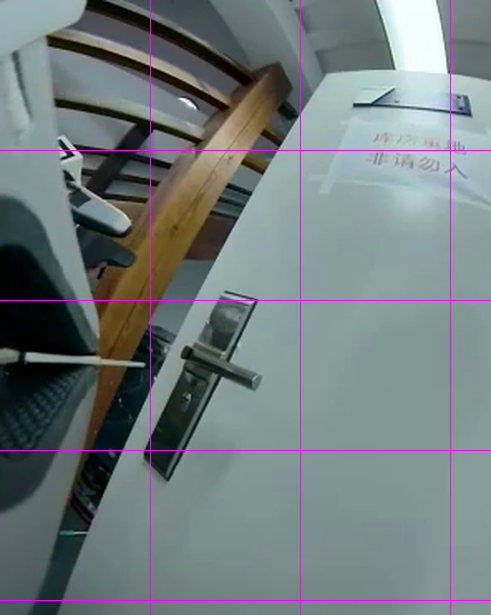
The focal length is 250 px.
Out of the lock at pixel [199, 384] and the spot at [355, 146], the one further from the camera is the spot at [355, 146].
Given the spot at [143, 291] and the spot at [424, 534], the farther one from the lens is the spot at [143, 291].
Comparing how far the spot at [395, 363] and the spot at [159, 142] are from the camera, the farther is the spot at [159, 142].
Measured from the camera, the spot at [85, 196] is 24.3 cm away.
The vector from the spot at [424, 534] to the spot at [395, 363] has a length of 19.8 cm.
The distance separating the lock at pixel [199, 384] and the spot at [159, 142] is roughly 235.9 cm.
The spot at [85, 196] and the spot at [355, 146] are 50.4 cm apart.
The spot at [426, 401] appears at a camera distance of 24.1 cm.
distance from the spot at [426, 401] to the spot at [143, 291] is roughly 67.8 cm
